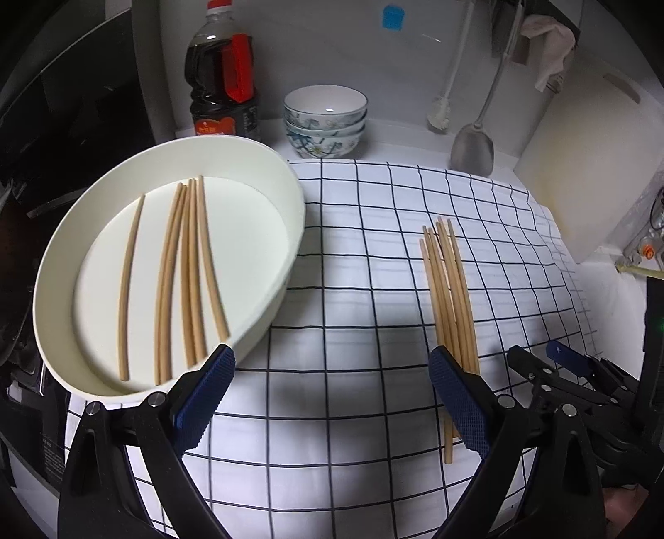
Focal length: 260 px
### What's the range from the camera to point (239, 348)?
140mm

### what is distance of the wide white dish at (290, 194) to the camera
213mm

### i need the depth for the dark sauce bottle at (224, 83)
233mm

### What's the depth to the hanging metal spatula at (473, 145)?
331mm

